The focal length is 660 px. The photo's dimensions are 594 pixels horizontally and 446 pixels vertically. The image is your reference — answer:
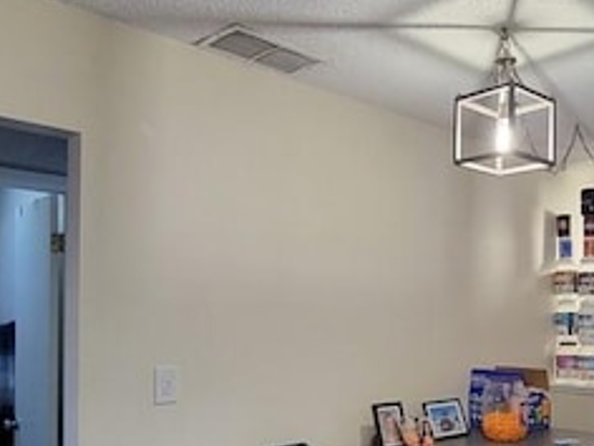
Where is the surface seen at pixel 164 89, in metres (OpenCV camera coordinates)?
(-0.41, -0.43, 2.48)

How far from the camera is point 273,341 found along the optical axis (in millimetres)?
2611

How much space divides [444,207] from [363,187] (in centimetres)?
55

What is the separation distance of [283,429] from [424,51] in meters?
1.52

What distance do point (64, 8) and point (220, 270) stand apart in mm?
927

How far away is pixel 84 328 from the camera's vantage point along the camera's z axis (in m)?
2.23

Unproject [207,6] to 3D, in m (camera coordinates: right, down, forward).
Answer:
(-0.24, -0.65, 2.25)

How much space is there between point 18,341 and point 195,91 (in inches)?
72.6

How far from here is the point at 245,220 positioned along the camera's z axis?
2.61m

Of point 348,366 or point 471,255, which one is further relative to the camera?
point 471,255

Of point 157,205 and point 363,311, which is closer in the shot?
point 157,205

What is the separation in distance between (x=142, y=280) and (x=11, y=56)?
0.73 meters

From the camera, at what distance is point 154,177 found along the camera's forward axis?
2426mm

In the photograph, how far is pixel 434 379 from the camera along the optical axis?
3147 mm

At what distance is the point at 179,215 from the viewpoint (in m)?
2.46

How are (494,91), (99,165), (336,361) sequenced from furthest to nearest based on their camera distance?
(336,361) → (99,165) → (494,91)

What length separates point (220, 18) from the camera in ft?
7.64

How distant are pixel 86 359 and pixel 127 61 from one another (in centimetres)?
97

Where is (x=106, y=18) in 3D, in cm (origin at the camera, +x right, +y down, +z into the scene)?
(-56, -63, 241)

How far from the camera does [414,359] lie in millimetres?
3075

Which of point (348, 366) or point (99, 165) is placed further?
point (348, 366)

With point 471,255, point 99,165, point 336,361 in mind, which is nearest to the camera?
point 99,165

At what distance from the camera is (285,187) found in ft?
8.95
